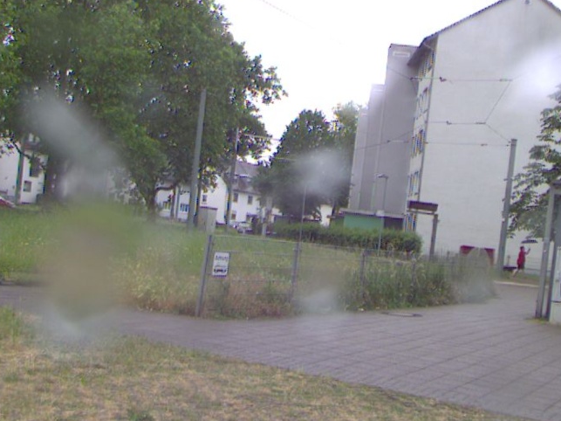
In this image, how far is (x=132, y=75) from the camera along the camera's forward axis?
39.8 meters

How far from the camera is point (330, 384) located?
25.8 ft

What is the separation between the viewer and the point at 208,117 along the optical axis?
42954 millimetres

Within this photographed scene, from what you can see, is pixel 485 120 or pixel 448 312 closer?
pixel 448 312

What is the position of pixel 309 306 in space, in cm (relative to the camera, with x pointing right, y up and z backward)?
(47, -153, -1432)

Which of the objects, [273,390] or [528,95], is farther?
[528,95]

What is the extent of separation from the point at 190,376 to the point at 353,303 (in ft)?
27.9

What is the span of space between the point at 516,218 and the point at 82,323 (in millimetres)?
37641

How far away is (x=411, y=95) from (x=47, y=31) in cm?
3144

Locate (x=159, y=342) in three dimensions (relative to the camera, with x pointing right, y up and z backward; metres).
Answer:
(-1.29, -1.34, -9.02)

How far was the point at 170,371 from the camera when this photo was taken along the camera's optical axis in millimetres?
7633

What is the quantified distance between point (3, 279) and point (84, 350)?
6607mm

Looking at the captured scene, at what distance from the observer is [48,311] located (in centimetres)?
1070

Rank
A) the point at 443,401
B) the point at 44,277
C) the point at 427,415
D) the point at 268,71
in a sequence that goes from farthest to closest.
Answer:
1. the point at 268,71
2. the point at 44,277
3. the point at 443,401
4. the point at 427,415

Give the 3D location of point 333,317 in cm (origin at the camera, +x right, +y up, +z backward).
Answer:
(84, -167, -1385)

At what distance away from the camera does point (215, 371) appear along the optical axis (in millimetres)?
7995

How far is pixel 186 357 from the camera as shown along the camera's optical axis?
8360 millimetres

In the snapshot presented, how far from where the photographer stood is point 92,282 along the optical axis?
539 inches

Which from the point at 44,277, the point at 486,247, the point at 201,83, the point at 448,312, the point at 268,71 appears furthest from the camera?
the point at 486,247

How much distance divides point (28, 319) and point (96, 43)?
99.7 ft

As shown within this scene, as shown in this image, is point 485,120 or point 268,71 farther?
point 485,120

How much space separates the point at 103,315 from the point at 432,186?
45740 millimetres

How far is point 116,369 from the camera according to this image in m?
7.42
